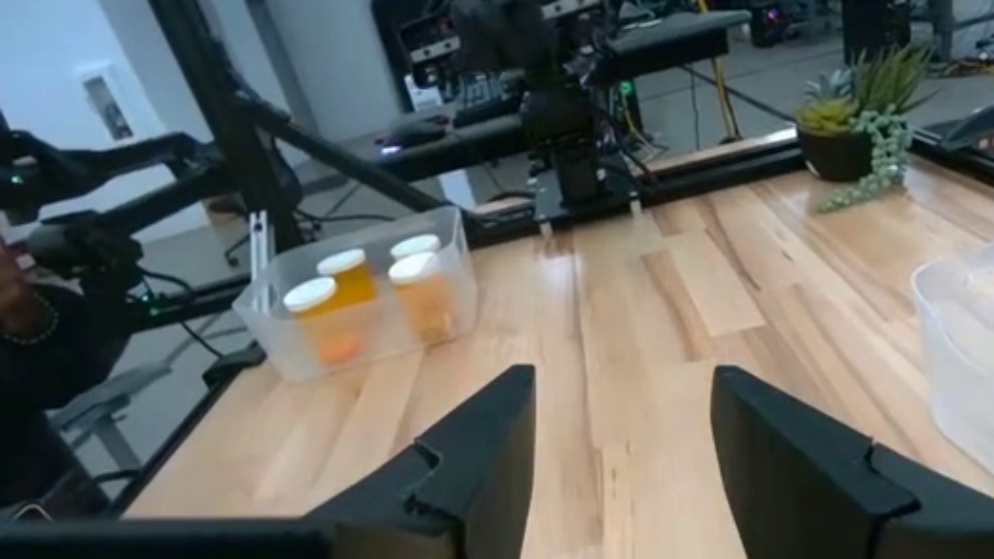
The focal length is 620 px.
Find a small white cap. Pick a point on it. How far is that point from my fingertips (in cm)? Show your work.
Where the fingertips would meet: pixel (634, 390), depth ≈ 10.9 cm
Small white cap: pixel (314, 291), depth ≈ 52.9 cm
Forward = object depth - fingertip depth = 52.9 - 10.9 = 42.0 cm
Right of the fingertips ≈ -23.3 cm
Down from the fingertips ≈ -1.3 cm
Distance = √(forward² + right² + down²) = √(42.0² + (-23.3)² + (-1.3)²) = 48.0 cm
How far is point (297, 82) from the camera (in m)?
4.457
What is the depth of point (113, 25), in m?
4.182
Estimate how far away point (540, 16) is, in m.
0.506
